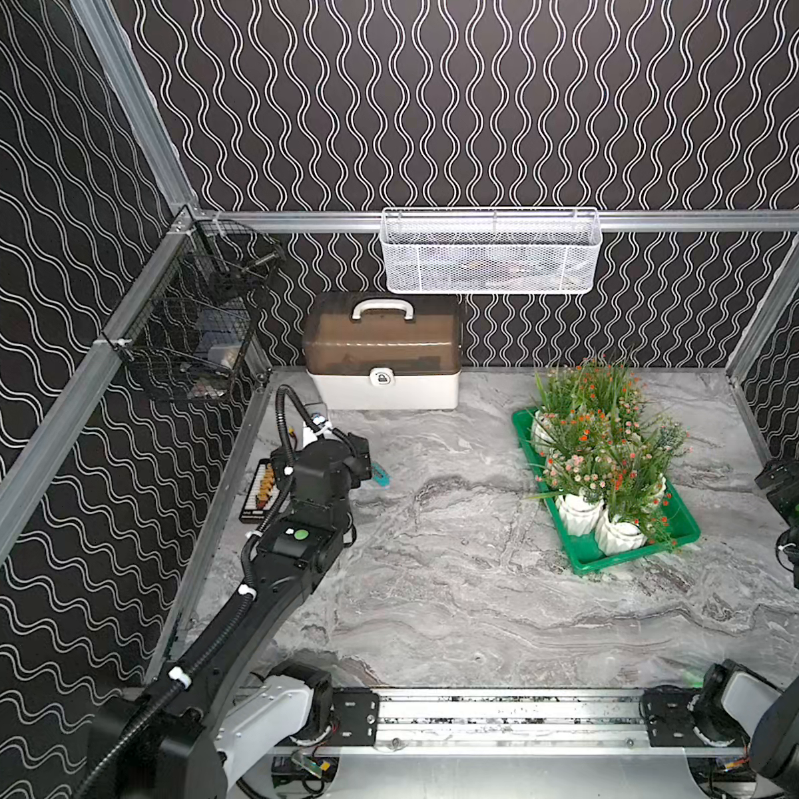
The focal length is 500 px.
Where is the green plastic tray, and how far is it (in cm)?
(678, 519), 90.4 cm
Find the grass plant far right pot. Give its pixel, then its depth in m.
(632, 513), 0.882 m
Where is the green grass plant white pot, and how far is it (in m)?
(561, 397), 1.005 m
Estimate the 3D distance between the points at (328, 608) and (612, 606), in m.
0.497
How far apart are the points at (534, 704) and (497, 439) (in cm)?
51.6
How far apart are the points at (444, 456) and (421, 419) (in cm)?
11.7
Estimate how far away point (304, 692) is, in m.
0.631
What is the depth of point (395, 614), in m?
0.863
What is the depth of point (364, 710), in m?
0.764
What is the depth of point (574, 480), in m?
0.850
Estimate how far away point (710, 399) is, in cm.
116.9
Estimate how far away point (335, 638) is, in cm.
83.9
